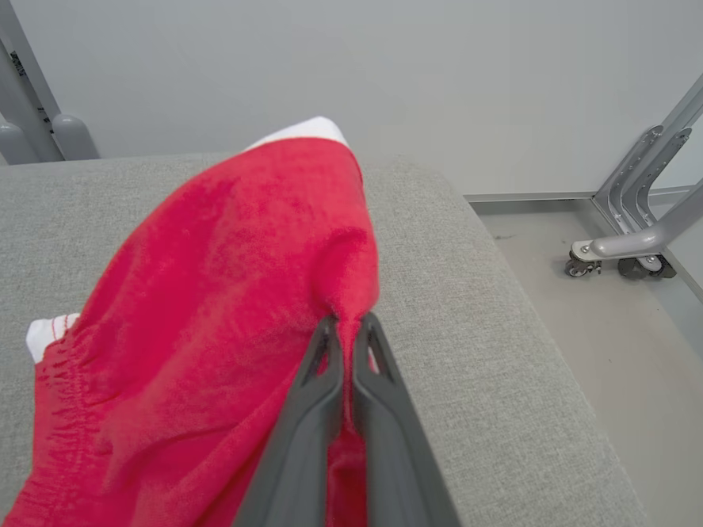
**Is point (16, 231) at less than 50 centimetres from the camera?
1) Yes 2) No**
1) Yes

**Find the depth of point (158, 184).
1) 27.3 centimetres 2) 59.0 centimetres**
1) 27.3 centimetres

**depth from camera for point (506, 124)
1) 66.9 centimetres 2) 316.5 centimetres 3) 188.5 centimetres 4) 112.3 centimetres**
1) 66.9 centimetres

**camera to point (24, 97) distance pls
1) 76.9 centimetres 2) 46.7 centimetres 3) 208.2 centimetres 4) 126.5 centimetres**
2) 46.7 centimetres

